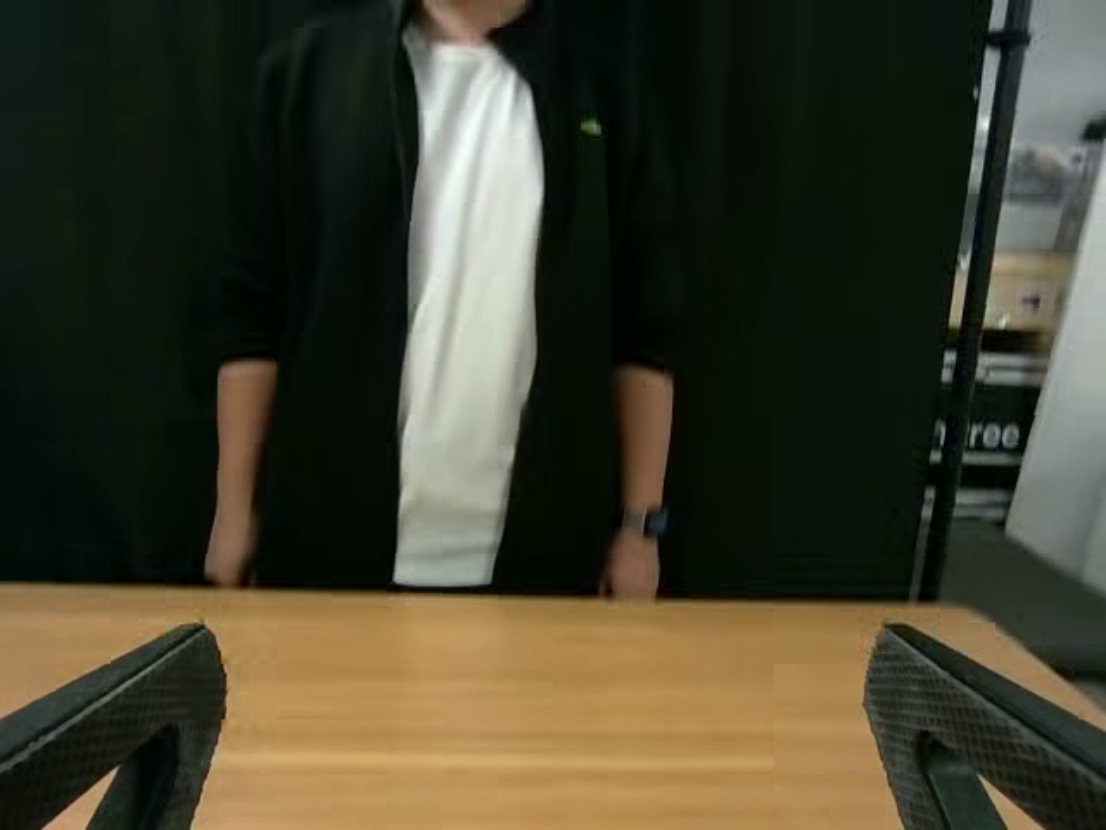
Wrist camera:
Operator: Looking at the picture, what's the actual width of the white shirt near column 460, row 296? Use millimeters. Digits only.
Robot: 131
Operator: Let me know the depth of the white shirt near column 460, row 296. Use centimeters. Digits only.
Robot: 69
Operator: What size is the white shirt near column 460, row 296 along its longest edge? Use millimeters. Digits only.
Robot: 571
